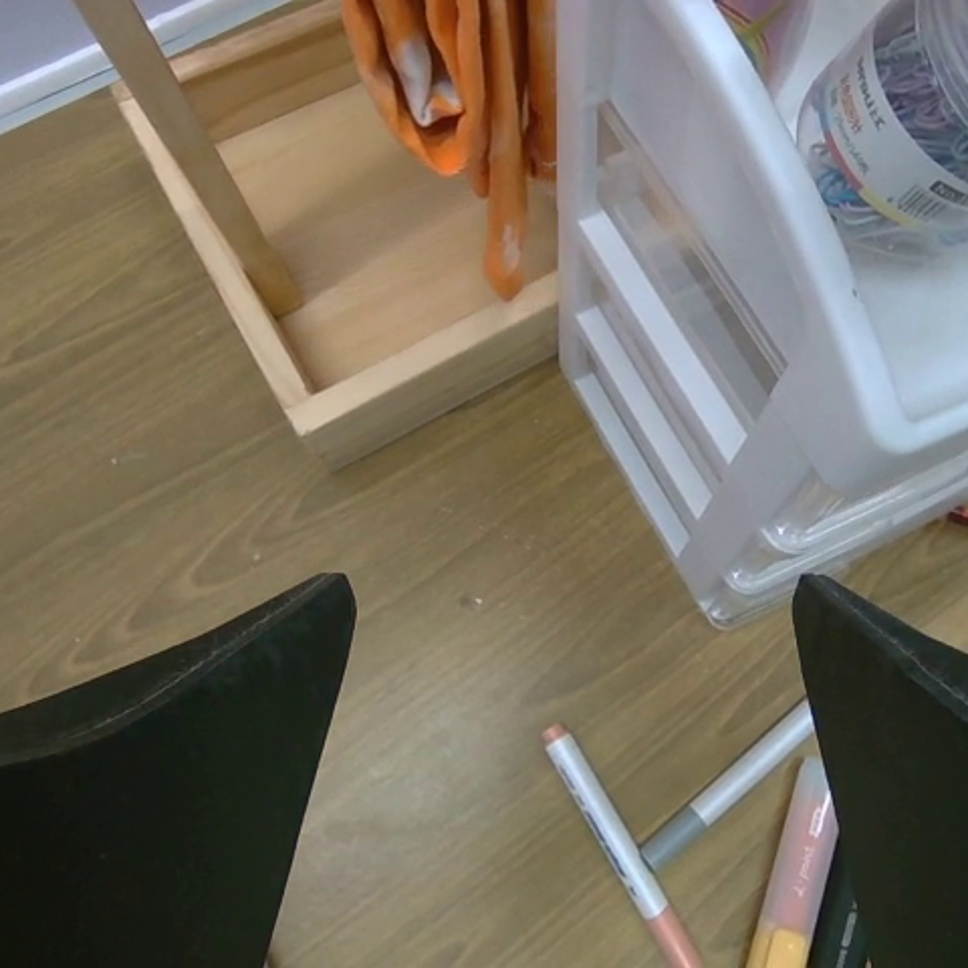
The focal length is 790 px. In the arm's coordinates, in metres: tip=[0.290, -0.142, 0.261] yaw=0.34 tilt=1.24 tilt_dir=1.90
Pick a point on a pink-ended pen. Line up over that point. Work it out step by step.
Pink-ended pen: pixel (614, 837)
Where the gripper would land: (569, 717)
Gap right in the image ~ 0.021 m
Gap up in the image ~ -0.053 m
Image right, in the arm's axes = (cos(yaw), sin(yaw)) = (cos(0.34), sin(0.34)) = (0.943, 0.333)
Image up, in the arm's axes = (-sin(yaw), cos(yaw)) = (-0.333, 0.943)
Move = gap right * image right + gap up * image up = 0.021 * (0.943, 0.333) + (-0.053) * (-0.333, 0.943) = (0.037, -0.043) m
Target = tip + move = (0.290, -0.142) + (0.037, -0.043) = (0.327, -0.185) m
Length of the move = sqrt(0.037**2 + (-0.043)**2) = 0.057 m
Lined up before the move (within 0.02 m)? 0.057 >= 0.02, so no
